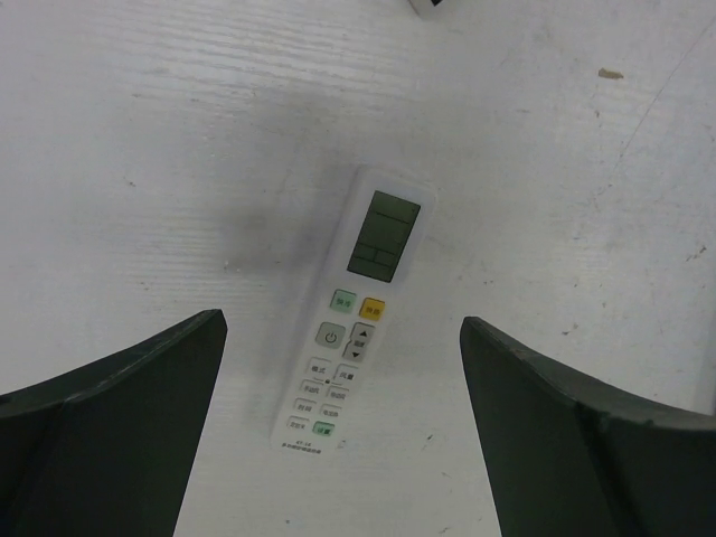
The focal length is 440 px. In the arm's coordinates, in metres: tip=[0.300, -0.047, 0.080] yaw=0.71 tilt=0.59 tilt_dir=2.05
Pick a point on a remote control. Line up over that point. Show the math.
Remote control: at (352, 314)
Where the gripper would land: (329, 278)
Error right in the image: about 0.011 m
Error up in the image: about -0.018 m
Image right, in the arm's axes = (cos(yaw), sin(yaw)) = (cos(0.71), sin(0.71)) = (0.758, 0.652)
Image up, in the arm's axes = (-sin(yaw), cos(yaw)) = (-0.652, 0.758)
Move = error right * image right + error up * image up = 0.011 * (0.758, 0.652) + (-0.018) * (-0.652, 0.758) = (0.020, -0.006) m
Target = tip + move = (0.300, -0.047) + (0.020, -0.006) = (0.320, -0.053) m
Length of the move = sqrt(0.020^2 + (-0.006)^2) = 0.021 m
Lined up before moving (within 0.02 m)? 0.021 >= 0.02, so no
